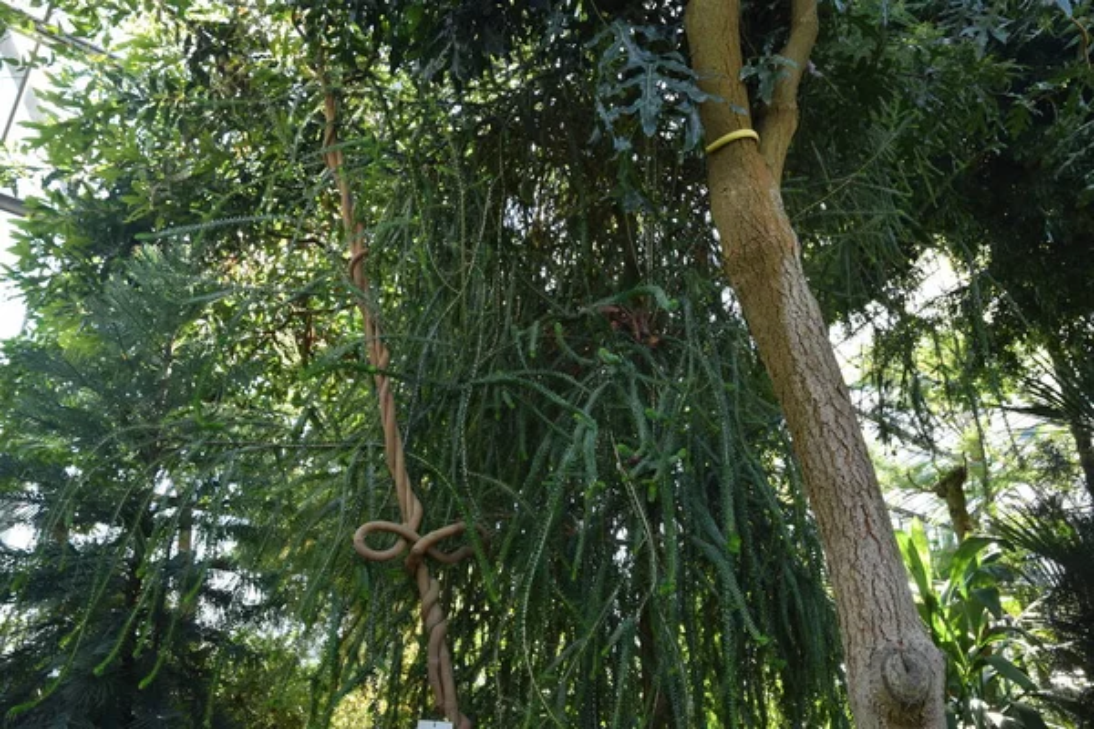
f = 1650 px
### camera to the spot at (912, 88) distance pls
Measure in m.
3.55

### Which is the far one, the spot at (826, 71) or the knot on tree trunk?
spot at (826, 71)

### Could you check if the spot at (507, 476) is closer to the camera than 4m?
yes

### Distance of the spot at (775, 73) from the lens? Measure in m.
3.02

